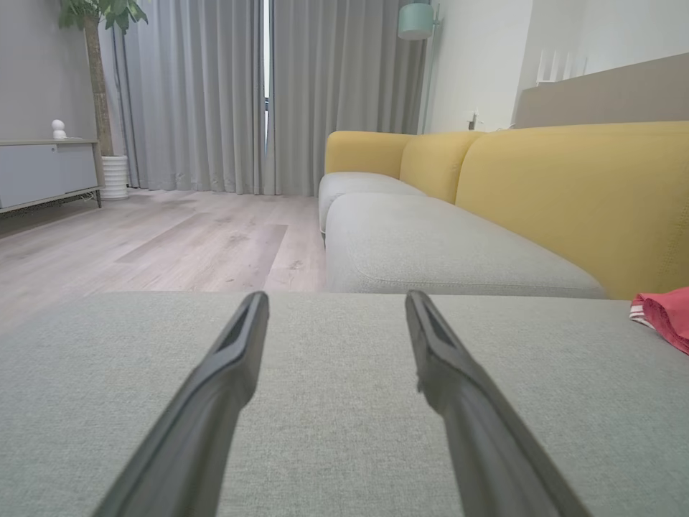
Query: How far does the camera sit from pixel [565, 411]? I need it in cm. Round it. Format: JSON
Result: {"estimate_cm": 28}
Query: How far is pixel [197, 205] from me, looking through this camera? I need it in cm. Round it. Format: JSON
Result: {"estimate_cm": 296}
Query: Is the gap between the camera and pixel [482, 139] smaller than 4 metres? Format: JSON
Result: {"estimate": true}
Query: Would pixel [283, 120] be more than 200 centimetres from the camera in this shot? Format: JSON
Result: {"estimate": true}
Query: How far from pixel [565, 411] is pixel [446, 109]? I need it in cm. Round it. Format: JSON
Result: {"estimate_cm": 291}
